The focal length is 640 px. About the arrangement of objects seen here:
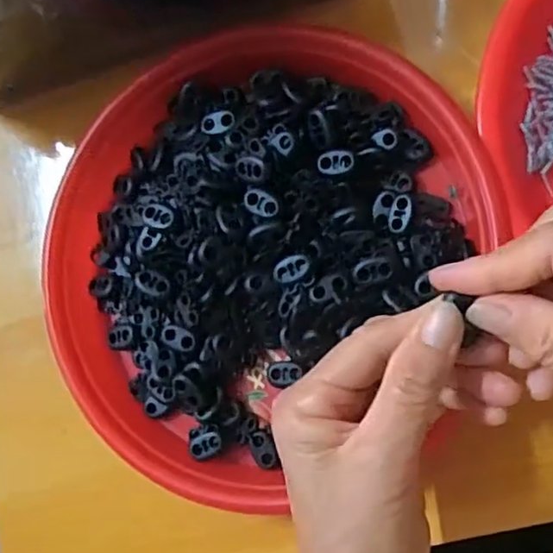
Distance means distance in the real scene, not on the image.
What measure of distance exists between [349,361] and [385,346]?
1.5cm

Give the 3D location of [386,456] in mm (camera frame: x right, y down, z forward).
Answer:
(38, 63, 219)

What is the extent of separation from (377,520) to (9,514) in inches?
10.76

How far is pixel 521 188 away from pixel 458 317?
10.8cm

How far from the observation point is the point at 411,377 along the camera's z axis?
0.220m

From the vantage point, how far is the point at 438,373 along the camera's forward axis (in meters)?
0.221

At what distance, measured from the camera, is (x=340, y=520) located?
22.2 cm

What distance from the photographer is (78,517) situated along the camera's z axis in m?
0.424

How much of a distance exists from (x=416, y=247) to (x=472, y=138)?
57 mm

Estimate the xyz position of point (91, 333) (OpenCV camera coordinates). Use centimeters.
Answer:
(-10.3, 3.2, 36.8)

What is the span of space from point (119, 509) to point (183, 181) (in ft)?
0.789

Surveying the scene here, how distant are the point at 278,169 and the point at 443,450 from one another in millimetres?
164

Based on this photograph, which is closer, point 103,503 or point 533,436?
point 533,436

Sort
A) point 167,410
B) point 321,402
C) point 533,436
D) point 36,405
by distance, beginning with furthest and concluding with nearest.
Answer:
point 36,405
point 167,410
point 533,436
point 321,402

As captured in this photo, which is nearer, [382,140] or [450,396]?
[450,396]

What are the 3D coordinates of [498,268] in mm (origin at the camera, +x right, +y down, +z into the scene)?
(75, -3, 212)

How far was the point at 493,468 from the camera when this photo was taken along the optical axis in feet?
1.015

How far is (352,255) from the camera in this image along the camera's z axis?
0.318 meters

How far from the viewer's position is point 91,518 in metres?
0.429

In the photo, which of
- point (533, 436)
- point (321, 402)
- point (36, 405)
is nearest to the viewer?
point (321, 402)

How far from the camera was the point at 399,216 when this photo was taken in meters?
0.318

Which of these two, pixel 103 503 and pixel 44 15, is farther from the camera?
pixel 103 503

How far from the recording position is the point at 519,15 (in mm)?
299
